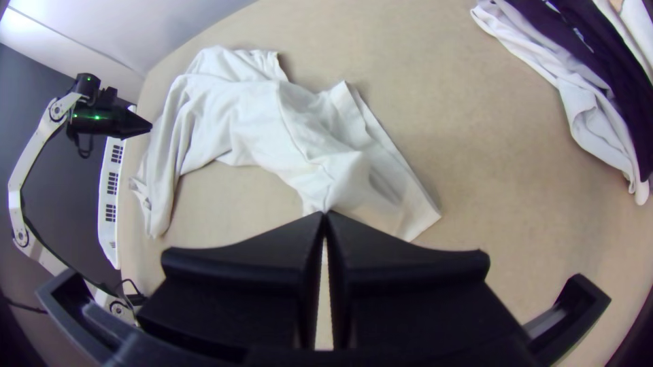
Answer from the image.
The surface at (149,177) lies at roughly 14 inches from the camera.
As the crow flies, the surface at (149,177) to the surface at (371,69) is 18 inches.
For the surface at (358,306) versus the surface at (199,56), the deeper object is the surface at (199,56).
